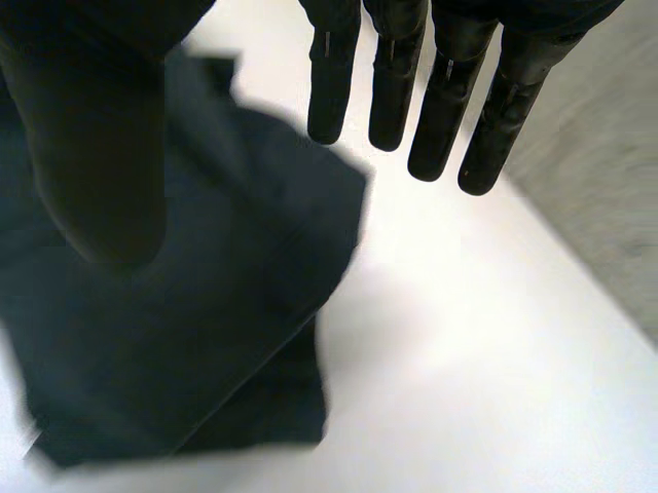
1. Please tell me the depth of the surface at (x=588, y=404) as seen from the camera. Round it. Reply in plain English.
The depth of the surface at (x=588, y=404) is 48 centimeters.
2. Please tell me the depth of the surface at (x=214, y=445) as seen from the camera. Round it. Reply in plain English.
The depth of the surface at (x=214, y=445) is 33 centimeters.
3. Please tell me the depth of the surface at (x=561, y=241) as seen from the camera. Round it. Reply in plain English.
The depth of the surface at (x=561, y=241) is 63 centimeters.
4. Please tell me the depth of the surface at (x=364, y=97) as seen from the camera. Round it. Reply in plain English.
The depth of the surface at (x=364, y=97) is 67 centimeters.
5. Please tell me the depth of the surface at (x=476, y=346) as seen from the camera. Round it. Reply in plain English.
The depth of the surface at (x=476, y=346) is 47 centimeters.
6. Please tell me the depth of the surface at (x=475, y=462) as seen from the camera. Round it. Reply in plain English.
The depth of the surface at (x=475, y=462) is 40 centimeters.
